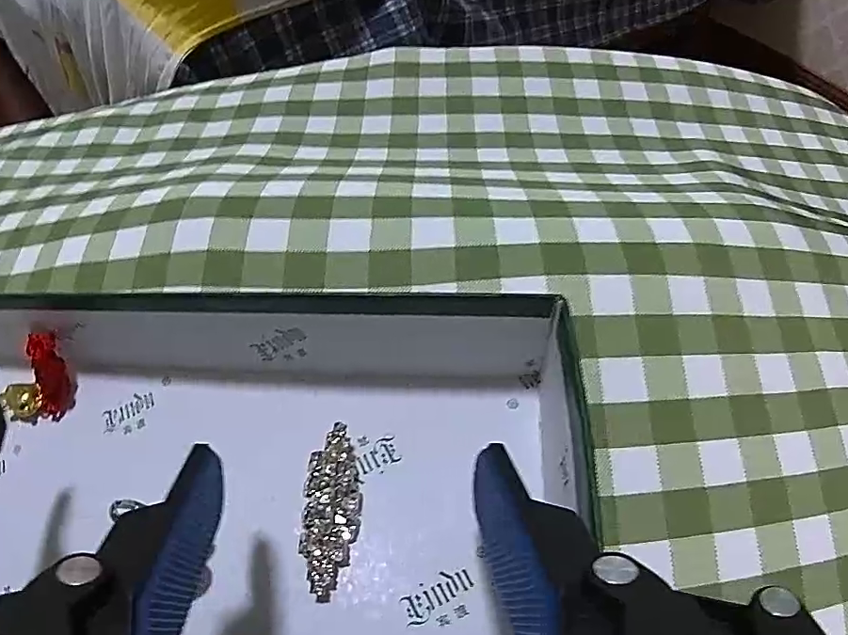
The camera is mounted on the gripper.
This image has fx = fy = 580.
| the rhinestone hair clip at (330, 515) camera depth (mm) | 148 |
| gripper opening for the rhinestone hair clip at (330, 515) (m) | 0.015 |
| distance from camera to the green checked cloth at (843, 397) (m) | 0.144 |
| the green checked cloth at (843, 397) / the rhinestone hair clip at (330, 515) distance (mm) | 176 |
